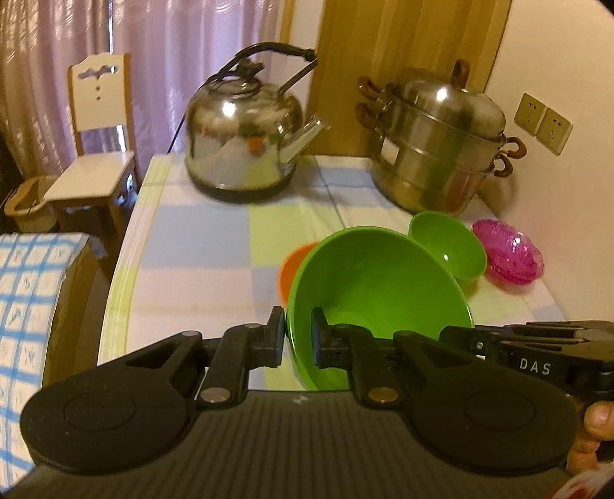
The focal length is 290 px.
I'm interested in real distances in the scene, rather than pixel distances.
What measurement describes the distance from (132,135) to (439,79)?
1405mm

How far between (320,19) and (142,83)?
3.651ft

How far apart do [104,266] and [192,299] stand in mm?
855

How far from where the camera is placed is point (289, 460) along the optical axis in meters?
0.041

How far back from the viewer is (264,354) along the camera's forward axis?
95 millimetres

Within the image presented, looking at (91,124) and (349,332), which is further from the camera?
(91,124)

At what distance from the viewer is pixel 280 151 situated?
1.556ft

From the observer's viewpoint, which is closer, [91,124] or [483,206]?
[483,206]

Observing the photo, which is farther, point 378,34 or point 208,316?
point 378,34

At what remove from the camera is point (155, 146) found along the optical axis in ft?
4.570

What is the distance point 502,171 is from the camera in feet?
1.665

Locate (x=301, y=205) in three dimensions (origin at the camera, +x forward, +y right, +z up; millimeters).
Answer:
(551, 2, 72)

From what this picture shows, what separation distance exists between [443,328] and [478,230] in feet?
1.412

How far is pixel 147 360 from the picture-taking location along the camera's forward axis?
75 millimetres

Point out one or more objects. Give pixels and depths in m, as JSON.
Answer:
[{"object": "checked table", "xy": [200, 245], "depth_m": 0.439}]

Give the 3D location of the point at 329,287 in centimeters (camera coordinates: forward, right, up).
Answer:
(20.6, 2.1, -3.3)

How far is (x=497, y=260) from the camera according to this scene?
1.686ft

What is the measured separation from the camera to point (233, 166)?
470 mm
